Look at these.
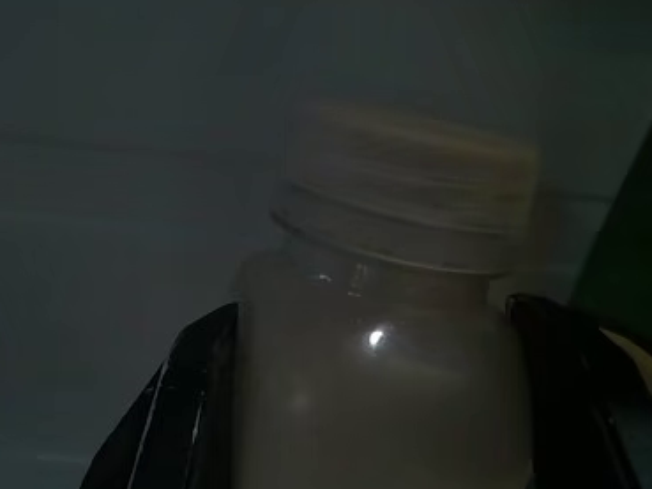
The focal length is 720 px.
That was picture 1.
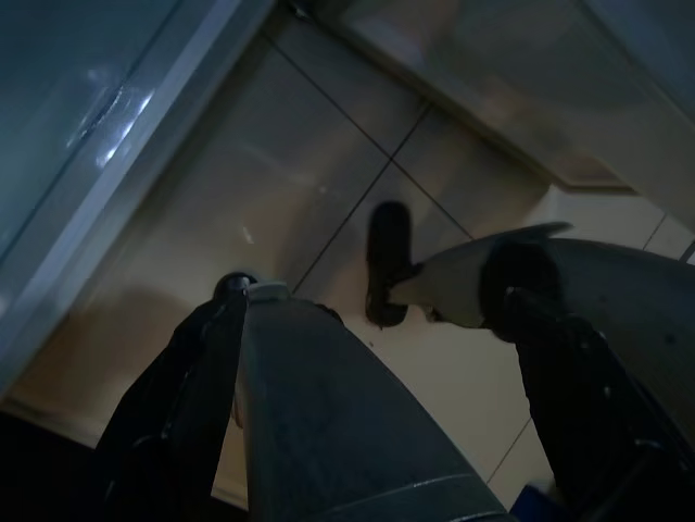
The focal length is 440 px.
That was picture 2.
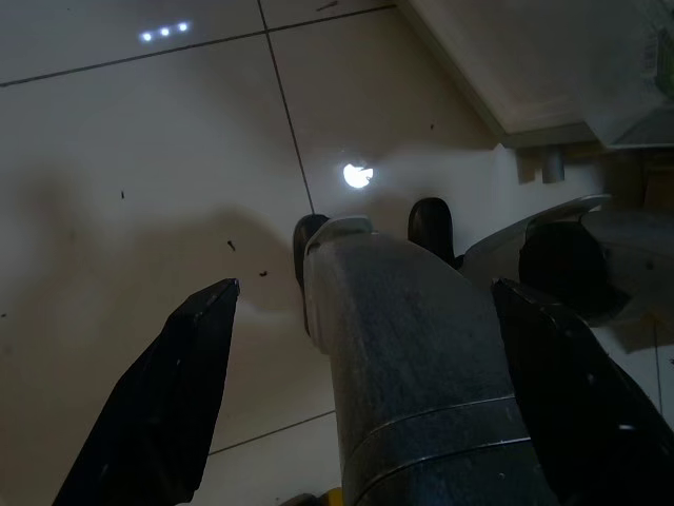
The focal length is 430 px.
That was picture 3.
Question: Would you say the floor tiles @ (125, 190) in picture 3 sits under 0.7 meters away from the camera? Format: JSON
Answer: {"value": true}

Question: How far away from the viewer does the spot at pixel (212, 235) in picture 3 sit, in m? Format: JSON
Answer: {"value_m": 0.577}

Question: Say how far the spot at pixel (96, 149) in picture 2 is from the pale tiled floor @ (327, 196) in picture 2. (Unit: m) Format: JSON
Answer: {"value_m": 0.369}

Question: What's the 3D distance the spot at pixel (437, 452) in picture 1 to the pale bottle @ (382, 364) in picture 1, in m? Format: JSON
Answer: {"value_m": 0.011}

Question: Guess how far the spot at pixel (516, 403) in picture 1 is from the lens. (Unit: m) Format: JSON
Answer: {"value_m": 0.078}

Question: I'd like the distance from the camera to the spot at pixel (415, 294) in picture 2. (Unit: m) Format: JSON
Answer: {"value_m": 0.559}

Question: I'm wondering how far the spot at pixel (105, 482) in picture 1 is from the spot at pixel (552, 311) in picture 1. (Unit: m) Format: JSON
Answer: {"value_m": 0.049}

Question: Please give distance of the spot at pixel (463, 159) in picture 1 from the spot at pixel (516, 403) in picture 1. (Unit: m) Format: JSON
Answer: {"value_m": 0.027}

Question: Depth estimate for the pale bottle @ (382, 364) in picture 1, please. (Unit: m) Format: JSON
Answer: {"value_m": 0.080}

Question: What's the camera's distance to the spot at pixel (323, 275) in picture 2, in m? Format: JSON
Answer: {"value_m": 0.633}

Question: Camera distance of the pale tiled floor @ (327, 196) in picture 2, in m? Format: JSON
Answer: {"value_m": 0.622}

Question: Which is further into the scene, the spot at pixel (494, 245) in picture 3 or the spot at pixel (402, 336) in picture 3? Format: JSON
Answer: {"value": "spot at pixel (494, 245) in picture 3"}

